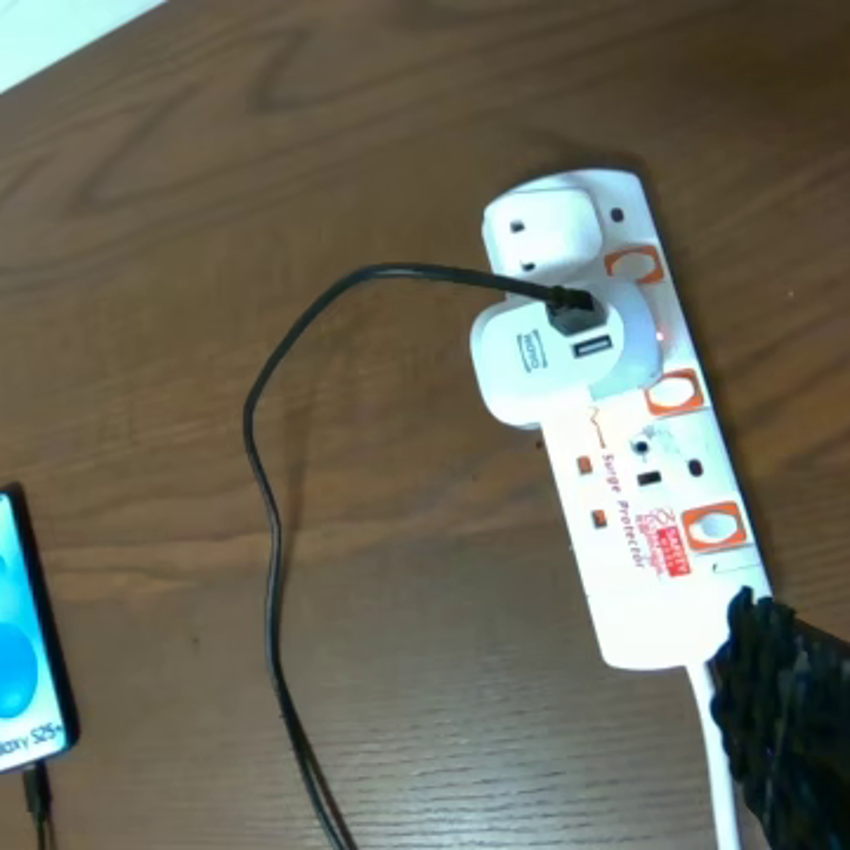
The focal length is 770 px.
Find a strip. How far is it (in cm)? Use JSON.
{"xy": [650, 508], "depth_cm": 29.8}
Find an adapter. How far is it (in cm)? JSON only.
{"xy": [537, 367], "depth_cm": 29.2}
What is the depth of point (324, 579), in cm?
38.1
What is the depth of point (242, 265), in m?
0.424
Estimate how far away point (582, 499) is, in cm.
31.1
